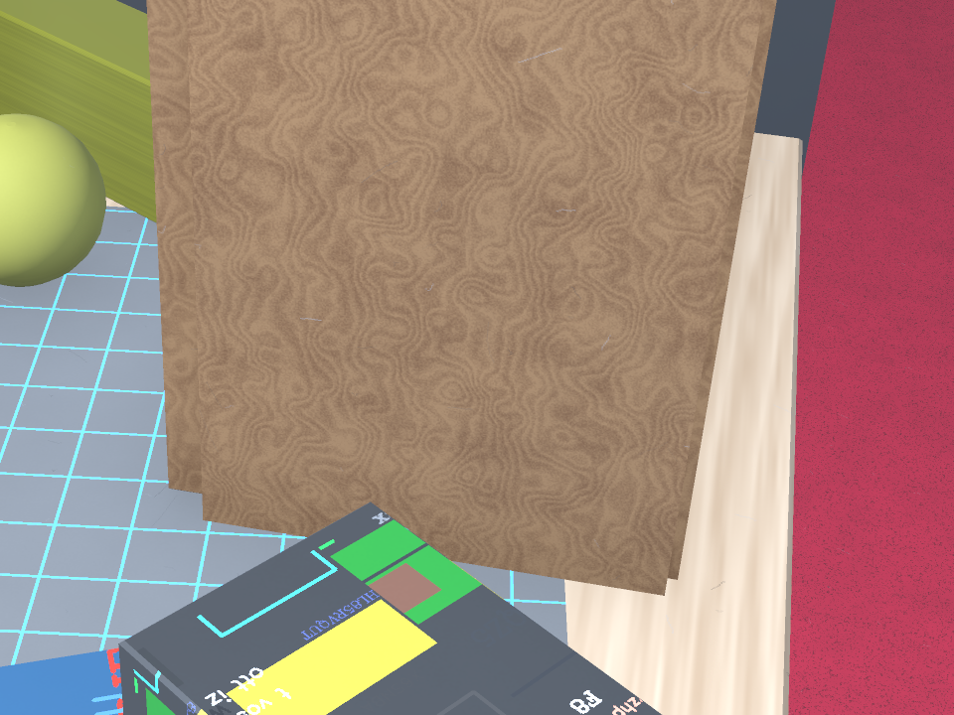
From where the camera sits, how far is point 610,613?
56.7 centimetres

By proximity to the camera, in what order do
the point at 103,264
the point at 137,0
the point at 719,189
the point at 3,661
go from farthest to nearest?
1. the point at 137,0
2. the point at 103,264
3. the point at 3,661
4. the point at 719,189

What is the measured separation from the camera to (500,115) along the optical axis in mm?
487

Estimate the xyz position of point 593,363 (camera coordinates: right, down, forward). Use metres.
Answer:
(0.034, 0.002, 0.528)

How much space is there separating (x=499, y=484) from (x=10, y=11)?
325 mm

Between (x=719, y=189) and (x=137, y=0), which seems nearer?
(x=719, y=189)

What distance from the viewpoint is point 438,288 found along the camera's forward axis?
1.714 ft

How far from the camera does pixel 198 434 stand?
0.58 meters

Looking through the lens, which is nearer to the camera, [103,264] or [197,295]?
[197,295]

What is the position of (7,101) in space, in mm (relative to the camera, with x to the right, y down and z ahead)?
(-199, -108, 765)

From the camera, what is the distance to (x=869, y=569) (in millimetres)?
2026

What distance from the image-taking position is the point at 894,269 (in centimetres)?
255.5

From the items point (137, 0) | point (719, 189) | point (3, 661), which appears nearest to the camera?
point (719, 189)

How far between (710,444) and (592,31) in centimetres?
21.4

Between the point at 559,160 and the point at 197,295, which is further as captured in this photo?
the point at 197,295

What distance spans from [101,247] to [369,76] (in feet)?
0.86

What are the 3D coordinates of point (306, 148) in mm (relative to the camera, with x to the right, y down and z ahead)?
(-47, -58, 504)

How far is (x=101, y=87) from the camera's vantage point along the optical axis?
2.359 feet

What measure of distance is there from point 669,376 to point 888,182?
232.4cm

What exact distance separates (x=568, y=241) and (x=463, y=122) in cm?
4.6

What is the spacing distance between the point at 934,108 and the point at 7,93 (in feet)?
7.97

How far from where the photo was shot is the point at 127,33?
2.404 feet

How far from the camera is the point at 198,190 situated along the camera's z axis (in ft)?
1.70
